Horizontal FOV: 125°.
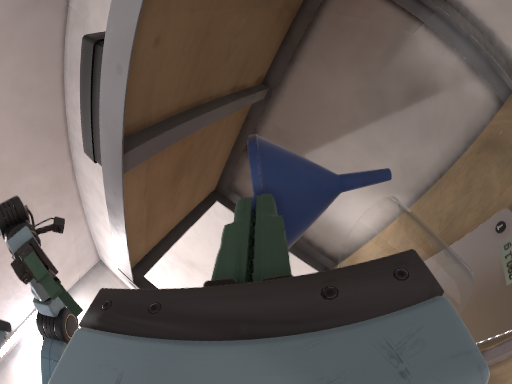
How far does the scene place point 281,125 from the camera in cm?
55.1

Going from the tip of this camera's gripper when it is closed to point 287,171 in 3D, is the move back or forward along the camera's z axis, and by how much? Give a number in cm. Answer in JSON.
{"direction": "forward", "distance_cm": 2.0}

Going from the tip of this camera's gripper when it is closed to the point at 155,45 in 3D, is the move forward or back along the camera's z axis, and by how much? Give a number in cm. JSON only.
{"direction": "forward", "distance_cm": 2.3}

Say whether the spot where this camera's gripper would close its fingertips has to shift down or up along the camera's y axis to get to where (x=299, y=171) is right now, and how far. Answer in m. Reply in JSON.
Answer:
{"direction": "up", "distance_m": 0.027}

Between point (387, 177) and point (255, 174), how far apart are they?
12.8 cm

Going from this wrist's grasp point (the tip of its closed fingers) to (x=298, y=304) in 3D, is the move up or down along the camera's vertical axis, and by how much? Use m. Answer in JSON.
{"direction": "down", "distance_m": 0.017}

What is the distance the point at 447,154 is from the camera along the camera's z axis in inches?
15.54

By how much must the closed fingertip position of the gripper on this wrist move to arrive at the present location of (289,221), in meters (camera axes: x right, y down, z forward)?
(0.023, 0.010, 0.017)

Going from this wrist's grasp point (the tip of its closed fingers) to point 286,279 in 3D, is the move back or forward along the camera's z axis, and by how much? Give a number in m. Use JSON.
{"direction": "back", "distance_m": 0.090}

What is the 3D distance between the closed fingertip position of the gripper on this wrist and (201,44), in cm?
21.0

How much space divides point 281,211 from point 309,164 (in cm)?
5.2

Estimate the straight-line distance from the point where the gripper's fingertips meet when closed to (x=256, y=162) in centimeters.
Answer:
3.3

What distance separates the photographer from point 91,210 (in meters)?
1.570

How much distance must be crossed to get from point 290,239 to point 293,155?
6.8 centimetres

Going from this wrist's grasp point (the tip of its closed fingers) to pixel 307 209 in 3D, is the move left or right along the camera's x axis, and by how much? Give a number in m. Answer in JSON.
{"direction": "right", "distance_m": 0.039}

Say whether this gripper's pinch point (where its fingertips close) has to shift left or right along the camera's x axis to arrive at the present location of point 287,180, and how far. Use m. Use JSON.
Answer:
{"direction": "right", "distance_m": 0.022}

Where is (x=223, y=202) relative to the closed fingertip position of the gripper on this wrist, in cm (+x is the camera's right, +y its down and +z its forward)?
(-10.2, 2.1, 56.8)

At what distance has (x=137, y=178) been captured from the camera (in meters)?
0.298

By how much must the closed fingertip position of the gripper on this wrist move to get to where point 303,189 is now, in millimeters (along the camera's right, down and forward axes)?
(35, -13, 22)

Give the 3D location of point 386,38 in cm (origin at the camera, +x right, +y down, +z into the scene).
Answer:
(25.6, -30.1, 34.1)
